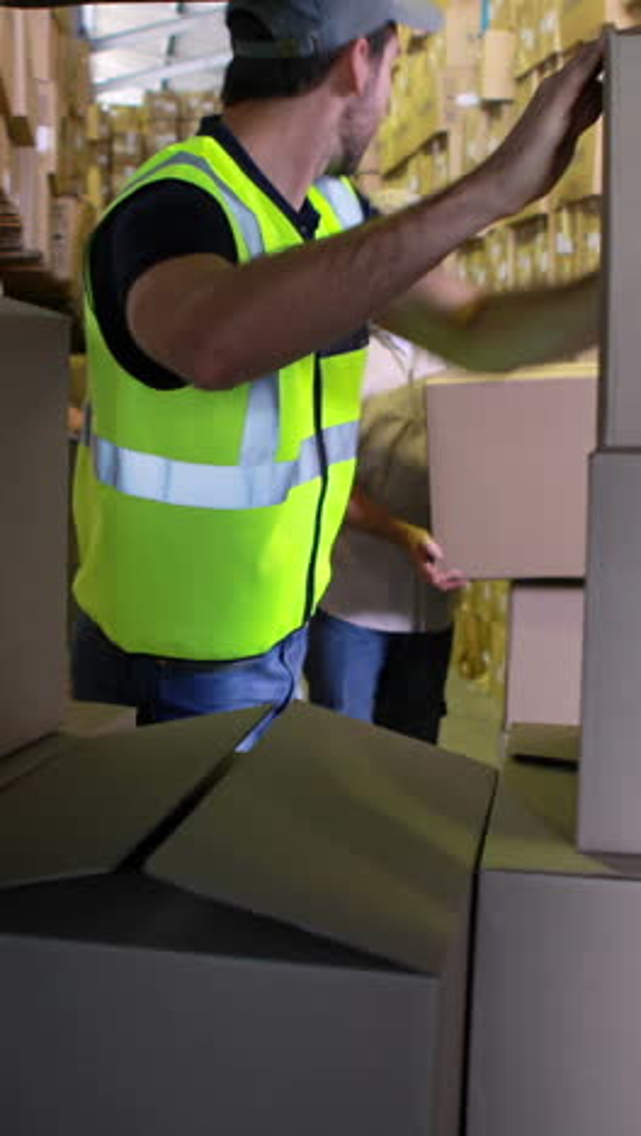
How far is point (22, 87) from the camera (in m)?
3.609
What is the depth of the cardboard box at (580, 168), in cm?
367.0
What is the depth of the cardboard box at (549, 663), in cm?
267.2
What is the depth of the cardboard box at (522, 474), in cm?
233.2
